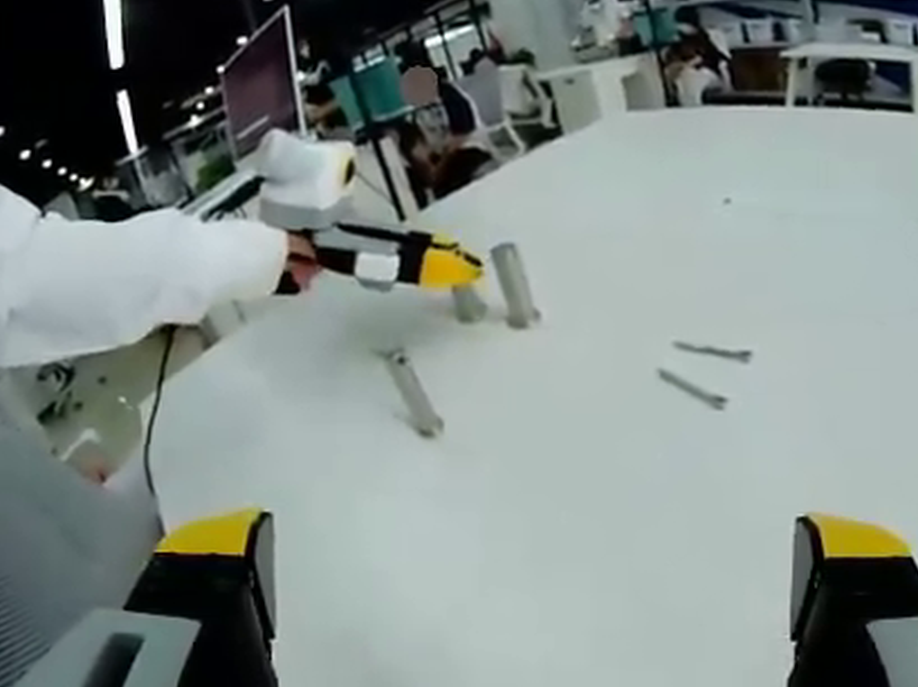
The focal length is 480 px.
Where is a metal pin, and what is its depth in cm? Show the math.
Location: (521, 313)
Edge pixels: (499, 245), (526, 325)
Apparent span = √((526 − 499)² + (325 − 245)²) = 84 px
Real span ≈ 6.7 cm
Distance = focal length × real span ÷ apparent span = 480 × 6.7 ÷ 84 = 38.3 cm
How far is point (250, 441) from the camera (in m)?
0.334
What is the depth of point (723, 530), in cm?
17.8
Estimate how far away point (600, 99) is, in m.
3.172
